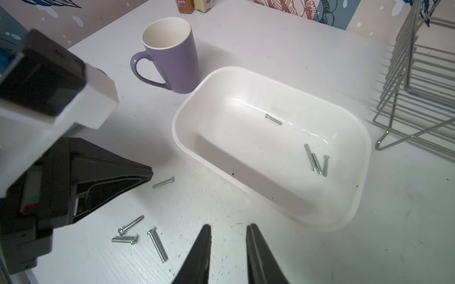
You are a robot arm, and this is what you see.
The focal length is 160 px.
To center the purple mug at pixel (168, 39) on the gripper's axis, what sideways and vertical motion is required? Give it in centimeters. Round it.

left: 11 cm / up: 11 cm

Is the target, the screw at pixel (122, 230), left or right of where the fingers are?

left

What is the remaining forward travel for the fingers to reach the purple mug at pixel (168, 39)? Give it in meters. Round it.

0.27 m

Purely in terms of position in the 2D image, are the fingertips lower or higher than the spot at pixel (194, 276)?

higher

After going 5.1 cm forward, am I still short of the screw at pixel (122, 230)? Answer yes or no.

yes

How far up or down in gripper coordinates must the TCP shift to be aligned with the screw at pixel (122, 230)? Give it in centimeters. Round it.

down: 12 cm

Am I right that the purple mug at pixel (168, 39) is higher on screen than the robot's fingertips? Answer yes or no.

yes

